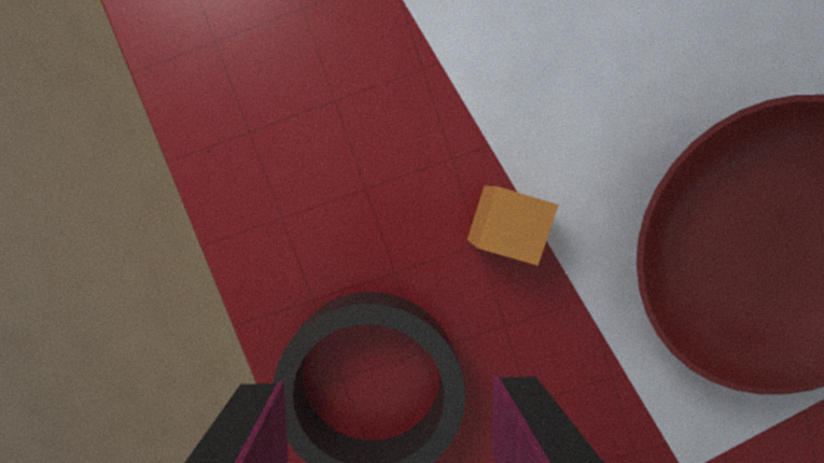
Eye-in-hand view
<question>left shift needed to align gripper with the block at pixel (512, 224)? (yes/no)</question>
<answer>No</answer>
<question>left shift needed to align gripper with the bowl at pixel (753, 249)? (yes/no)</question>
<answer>No</answer>
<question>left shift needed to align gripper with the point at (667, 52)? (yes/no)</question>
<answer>No</answer>
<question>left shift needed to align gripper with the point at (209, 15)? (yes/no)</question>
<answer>Yes</answer>
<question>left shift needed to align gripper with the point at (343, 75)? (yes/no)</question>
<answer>Yes</answer>
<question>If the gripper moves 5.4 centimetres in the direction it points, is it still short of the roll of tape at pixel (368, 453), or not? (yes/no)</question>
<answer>Yes</answer>
